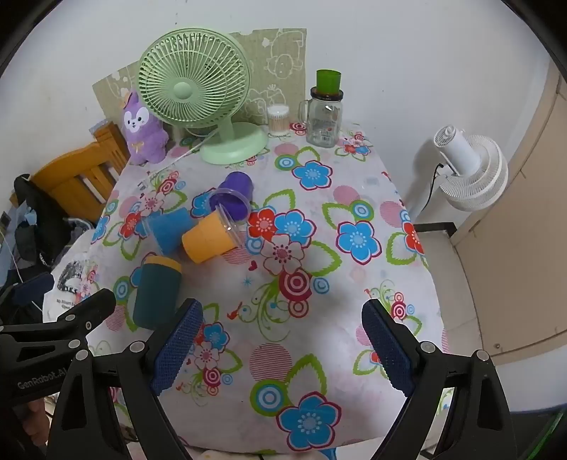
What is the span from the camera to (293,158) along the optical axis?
48.0 cm

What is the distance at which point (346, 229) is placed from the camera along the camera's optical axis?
1.228 feet

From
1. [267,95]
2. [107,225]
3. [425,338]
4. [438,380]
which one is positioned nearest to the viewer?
[438,380]

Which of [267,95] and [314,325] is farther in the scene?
[267,95]

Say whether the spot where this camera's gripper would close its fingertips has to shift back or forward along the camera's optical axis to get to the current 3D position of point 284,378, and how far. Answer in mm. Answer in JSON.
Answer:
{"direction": "forward", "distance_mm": 129}

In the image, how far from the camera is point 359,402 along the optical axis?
231 millimetres

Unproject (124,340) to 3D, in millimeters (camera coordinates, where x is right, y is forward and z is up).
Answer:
(-276, 279, -173)

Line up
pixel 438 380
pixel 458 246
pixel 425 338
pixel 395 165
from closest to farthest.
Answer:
pixel 438 380 < pixel 425 338 < pixel 395 165 < pixel 458 246

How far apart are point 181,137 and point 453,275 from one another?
1.583 m

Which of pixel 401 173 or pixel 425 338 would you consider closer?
pixel 425 338

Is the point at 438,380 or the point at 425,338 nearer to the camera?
the point at 438,380

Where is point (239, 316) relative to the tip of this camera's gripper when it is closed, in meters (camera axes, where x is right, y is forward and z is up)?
(-0.063, 0.177, -0.073)

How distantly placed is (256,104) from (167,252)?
0.455 m

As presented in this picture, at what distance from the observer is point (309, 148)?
1.638 feet

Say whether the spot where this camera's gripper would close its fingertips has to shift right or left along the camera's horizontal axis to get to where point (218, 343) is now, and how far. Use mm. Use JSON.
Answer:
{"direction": "left", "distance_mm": 94}

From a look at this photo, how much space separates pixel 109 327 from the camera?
11.39 inches

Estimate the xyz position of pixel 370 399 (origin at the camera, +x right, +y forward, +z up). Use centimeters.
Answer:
(12.6, 23.1, -22.3)

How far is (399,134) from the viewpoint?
0.609 metres

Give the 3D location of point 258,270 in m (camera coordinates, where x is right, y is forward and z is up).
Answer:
(-0.038, 0.343, -0.044)

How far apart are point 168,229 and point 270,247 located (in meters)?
0.175

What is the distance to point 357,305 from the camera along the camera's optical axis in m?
0.306

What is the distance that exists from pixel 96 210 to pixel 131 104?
0.585 meters

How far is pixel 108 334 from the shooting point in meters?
0.282

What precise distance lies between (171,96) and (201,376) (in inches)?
17.93

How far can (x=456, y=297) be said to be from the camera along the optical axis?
39.42 inches

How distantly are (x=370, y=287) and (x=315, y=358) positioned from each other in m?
0.137

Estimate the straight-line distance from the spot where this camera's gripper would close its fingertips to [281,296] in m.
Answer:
0.196
